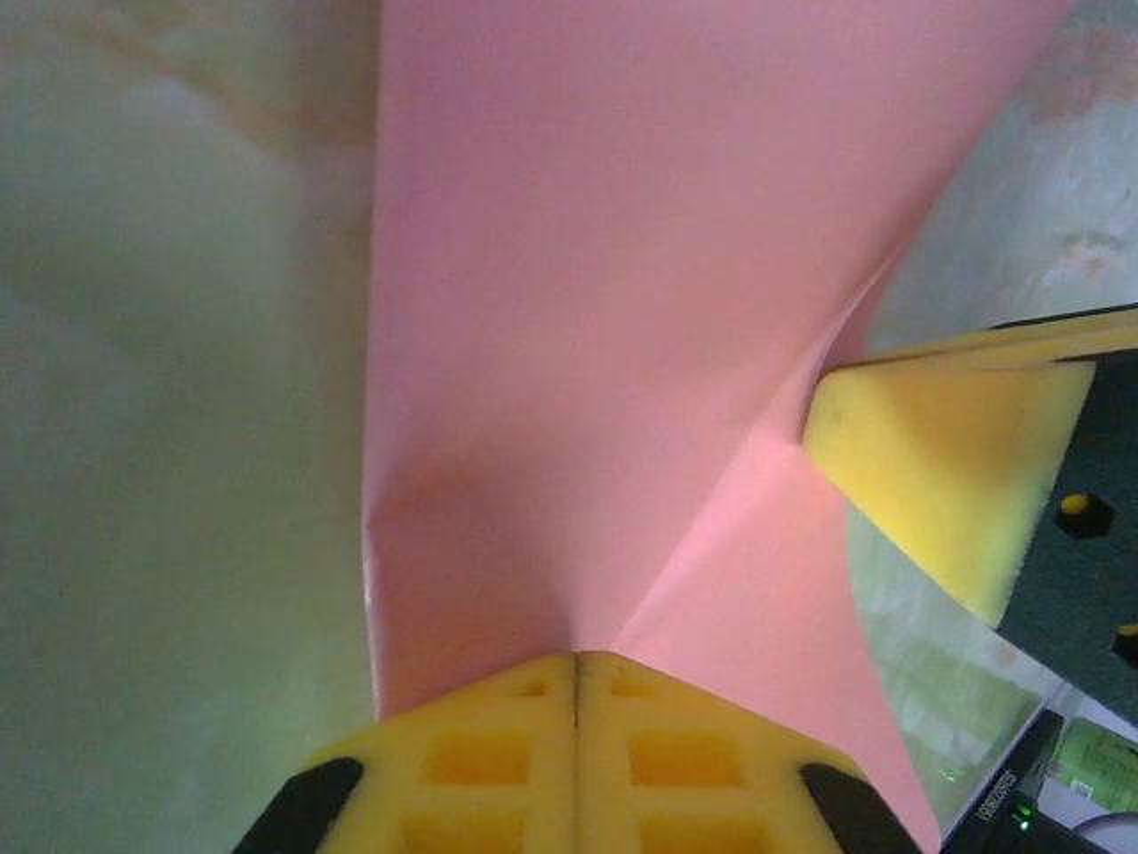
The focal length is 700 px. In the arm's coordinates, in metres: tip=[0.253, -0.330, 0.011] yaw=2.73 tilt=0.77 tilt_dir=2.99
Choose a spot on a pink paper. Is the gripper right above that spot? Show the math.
Pink paper: pixel (642, 203)
Going straight down, the gripper lands at: (577, 645)
Error right in the picture ≈ 0.006 m
Error up in the picture ≈ 0.057 m
Picture right, in the arm's axes = (cos(yaw), sin(yaw)) = (cos(2.73), sin(2.73)) = (-0.916, 0.400)
Picture up, in the arm's axes = (-sin(yaw), cos(yaw)) = (-0.400, -0.916)
Move = error right · picture right + error up · picture up = 0.006 · (-0.916, 0.400) + 0.057 · (-0.400, -0.916) = (-0.028, -0.050) m
Target = tip + move = (0.253, -0.330) + (-0.028, -0.050) = (0.225, -0.380) m
Distance to move = √((-0.028)² + (-0.050)²) = 0.057 m
Lined up (within 0.02 m)? 0.057 ≥ 0.02, so no
